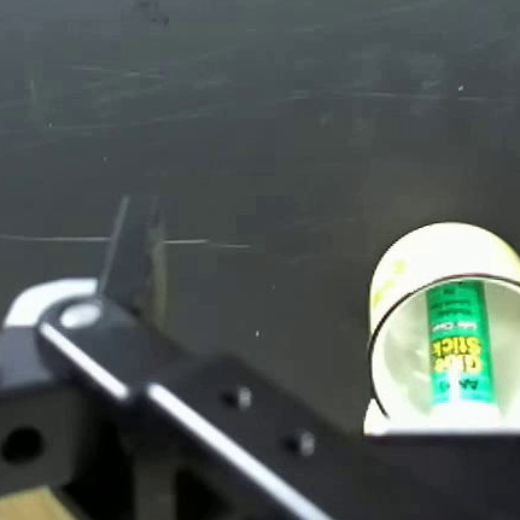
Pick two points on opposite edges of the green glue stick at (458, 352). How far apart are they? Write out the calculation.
Actual size ≈ 2.7 cm
Endpoints: (430, 354), (489, 351)
Size in the image = √((489 − 430)² + (354 − 351)²) = 59 px
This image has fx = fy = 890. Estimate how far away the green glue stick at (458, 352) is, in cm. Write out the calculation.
Depth = focal length × actual size ÷ size in the image = 890 × 2.7 ÷ 59 = 40.7 cm
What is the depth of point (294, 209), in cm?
49.0
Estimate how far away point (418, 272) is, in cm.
41.9
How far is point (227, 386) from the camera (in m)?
0.09
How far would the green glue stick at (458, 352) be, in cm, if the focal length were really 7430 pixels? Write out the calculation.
Depth = focal length × actual size ÷ size in the image = 7430 × 2.7 ÷ 59 = 340.0 cm
